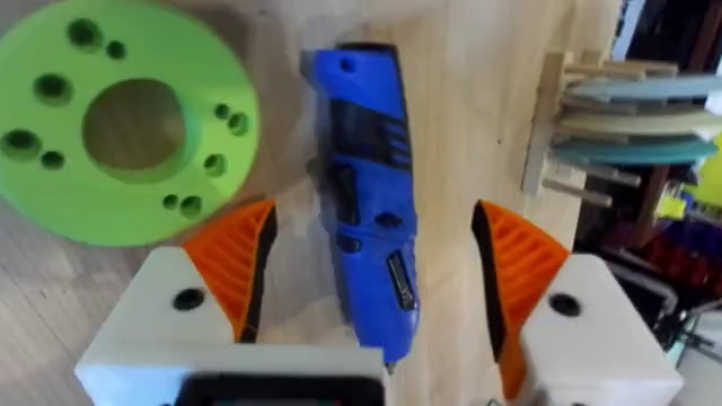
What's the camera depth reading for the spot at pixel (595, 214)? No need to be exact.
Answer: 120 inches
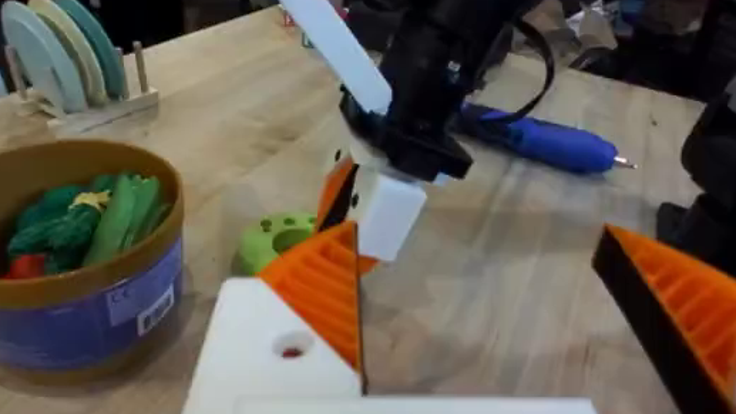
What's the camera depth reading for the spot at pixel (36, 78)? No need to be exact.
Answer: 21 inches
